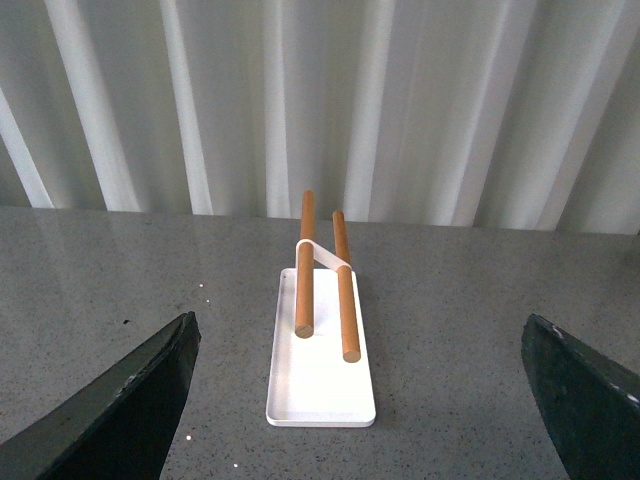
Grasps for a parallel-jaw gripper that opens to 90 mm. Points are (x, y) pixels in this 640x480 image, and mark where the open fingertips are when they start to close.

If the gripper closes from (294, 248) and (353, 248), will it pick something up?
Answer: Yes

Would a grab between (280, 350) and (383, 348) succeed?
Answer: No

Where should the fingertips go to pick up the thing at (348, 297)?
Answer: [[284, 254], [364, 256]]

